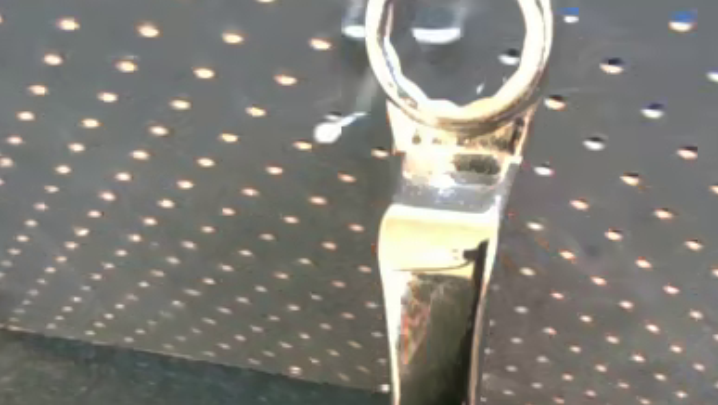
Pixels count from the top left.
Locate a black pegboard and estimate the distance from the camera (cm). 58,140, 23.3 centimeters
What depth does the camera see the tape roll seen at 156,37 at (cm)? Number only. Not in frame.
